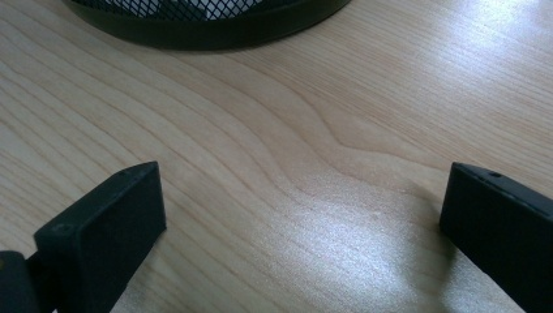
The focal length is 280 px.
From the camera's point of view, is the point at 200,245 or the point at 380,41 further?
the point at 380,41

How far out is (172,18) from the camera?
5.16 inches

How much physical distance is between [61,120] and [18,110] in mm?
23

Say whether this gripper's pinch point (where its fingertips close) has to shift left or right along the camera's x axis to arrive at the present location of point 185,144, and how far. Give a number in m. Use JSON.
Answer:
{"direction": "left", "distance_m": 0.049}

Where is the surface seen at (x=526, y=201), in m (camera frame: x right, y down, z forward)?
(0.058, 0.010, 0.065)

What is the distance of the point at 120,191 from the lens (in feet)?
0.23

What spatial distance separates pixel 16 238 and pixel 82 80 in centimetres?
7.8

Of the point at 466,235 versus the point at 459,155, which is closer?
the point at 466,235

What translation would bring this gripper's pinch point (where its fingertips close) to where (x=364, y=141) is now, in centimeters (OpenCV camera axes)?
(3.1, -1.3, 1.4)

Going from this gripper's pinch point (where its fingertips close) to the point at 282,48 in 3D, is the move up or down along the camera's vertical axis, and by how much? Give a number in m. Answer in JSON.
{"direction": "up", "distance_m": 0.063}

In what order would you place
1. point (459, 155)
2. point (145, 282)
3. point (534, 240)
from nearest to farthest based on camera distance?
point (534, 240)
point (145, 282)
point (459, 155)

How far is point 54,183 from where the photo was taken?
119 millimetres

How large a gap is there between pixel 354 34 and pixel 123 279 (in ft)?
0.49

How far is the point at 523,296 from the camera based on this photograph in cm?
6.6

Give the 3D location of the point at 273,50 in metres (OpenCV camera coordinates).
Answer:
(-0.001, -0.055, 0.148)

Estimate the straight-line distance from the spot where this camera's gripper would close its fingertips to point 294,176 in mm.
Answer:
8

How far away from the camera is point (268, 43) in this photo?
0.15 metres

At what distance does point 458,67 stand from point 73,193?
188mm

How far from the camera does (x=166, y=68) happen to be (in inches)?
5.67

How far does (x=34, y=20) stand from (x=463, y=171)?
0.22m

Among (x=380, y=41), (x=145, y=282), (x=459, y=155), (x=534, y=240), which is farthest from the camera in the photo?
(x=380, y=41)

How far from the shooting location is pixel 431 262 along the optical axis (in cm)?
10.5

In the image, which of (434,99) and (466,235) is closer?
(466,235)

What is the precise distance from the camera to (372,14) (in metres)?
0.16

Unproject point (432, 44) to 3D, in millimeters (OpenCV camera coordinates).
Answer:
(82, -58, 148)

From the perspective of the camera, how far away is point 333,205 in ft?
0.38

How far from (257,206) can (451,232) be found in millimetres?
69
